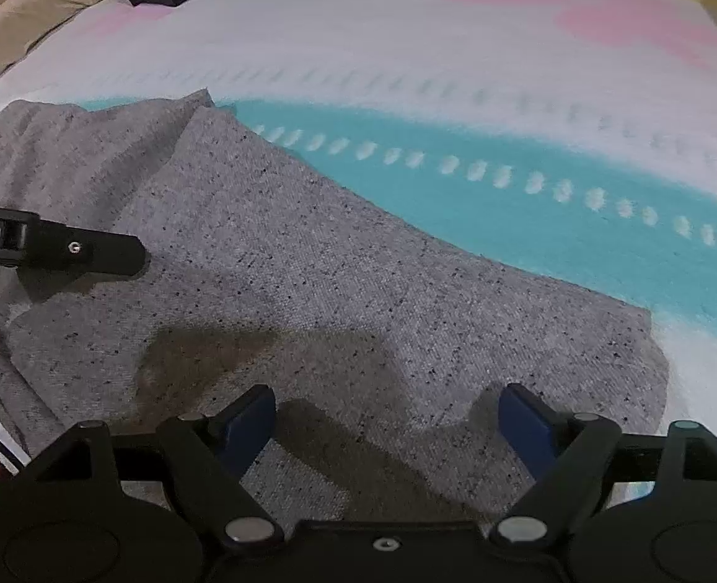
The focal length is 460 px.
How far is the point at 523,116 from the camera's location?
276mm

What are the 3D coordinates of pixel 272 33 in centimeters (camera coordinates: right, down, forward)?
(-9.0, -25.7, 40.7)

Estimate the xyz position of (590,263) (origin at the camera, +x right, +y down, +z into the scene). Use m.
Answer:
(0.113, -0.014, 0.205)

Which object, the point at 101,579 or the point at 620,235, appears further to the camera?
the point at 620,235

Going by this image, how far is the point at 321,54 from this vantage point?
36.0 centimetres

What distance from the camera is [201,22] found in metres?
0.468

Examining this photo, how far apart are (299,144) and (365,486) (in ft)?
0.724

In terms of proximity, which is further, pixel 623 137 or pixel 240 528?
pixel 623 137

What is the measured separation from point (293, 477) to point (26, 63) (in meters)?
0.839

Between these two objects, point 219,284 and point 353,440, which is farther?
point 219,284

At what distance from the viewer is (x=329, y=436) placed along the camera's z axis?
0.143 meters

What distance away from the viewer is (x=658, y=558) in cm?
4.2

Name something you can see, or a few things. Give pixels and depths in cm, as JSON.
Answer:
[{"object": "bed sheet", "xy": [570, 86], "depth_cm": 29.3}]

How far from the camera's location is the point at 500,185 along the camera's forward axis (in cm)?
24.2

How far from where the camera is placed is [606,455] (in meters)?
0.074

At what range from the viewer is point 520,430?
11.1cm
